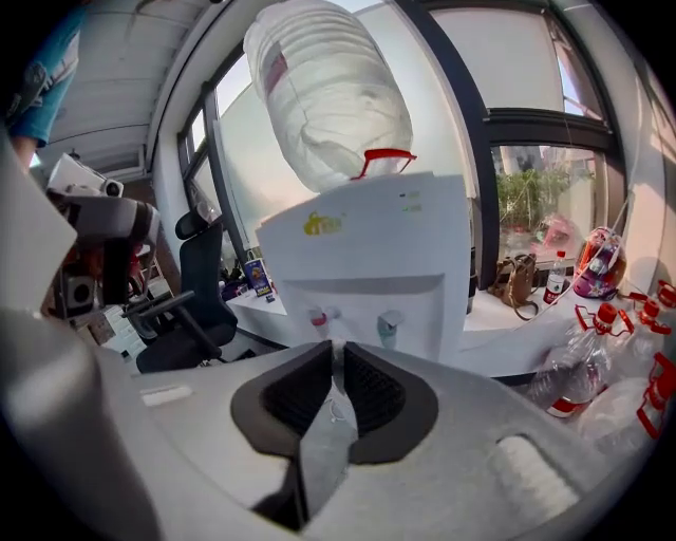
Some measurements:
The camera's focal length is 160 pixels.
### Distance from camera to the taps at [391, 320]: does it exceed 8 centimetres?
Yep.

### Need the closer of the spot at [193, 258] and the spot at [464, 203] to the camera.
The spot at [464, 203].

### How far from the camera would you say the spot at [349, 258] is? Report lengths in centimetres. Round it.
18 centimetres.

### Check the photo: how much farther is the spot at [220, 199] than the spot at [432, 161]? Report lengths in centimetres. Round it.
59 centimetres.

